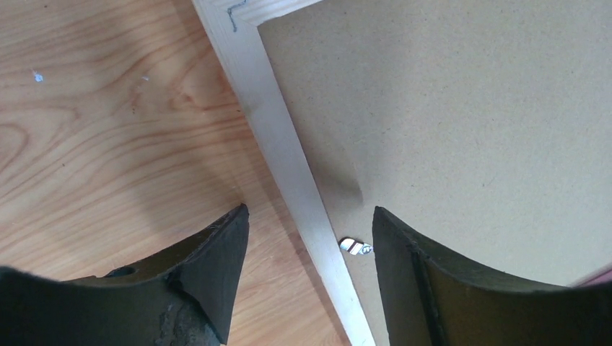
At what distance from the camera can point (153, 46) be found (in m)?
0.11

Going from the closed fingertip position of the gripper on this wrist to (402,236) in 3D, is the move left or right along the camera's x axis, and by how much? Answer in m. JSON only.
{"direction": "right", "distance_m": 0.032}

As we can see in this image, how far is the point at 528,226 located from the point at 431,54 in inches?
6.77

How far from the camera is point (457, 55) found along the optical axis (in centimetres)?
14.4

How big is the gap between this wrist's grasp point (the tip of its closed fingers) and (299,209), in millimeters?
10

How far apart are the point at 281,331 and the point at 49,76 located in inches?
7.39

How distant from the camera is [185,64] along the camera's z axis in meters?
0.11

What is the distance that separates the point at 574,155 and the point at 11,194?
12.12 inches

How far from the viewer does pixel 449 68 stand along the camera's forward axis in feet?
0.48

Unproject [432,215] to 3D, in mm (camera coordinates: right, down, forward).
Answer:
(75, 25, 194)

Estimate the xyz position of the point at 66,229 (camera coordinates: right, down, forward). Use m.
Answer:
(-0.104, 0.023, 0.130)

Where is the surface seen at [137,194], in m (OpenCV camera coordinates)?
(-0.074, 0.008, 0.132)

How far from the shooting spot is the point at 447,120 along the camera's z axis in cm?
16.2

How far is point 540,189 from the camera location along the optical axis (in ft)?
0.71

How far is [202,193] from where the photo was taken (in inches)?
5.54

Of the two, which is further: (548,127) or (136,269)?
(548,127)

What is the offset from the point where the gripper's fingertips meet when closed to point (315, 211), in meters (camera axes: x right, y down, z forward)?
(0.003, 0.001, 0.013)

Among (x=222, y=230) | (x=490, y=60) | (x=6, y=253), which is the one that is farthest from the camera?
(x=490, y=60)

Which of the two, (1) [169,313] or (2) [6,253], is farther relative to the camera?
(2) [6,253]

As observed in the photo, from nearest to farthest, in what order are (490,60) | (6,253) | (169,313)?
(169,313) → (6,253) → (490,60)

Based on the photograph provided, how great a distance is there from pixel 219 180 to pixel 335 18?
84 millimetres

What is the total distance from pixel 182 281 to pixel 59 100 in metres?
0.08

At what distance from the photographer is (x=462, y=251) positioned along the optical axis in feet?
0.73

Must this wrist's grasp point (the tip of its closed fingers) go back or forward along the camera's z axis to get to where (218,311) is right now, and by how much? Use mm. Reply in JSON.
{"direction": "back", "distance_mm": 48}

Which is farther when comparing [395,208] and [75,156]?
[395,208]

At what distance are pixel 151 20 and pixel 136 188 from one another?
0.07 metres

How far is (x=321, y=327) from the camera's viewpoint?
22.2cm
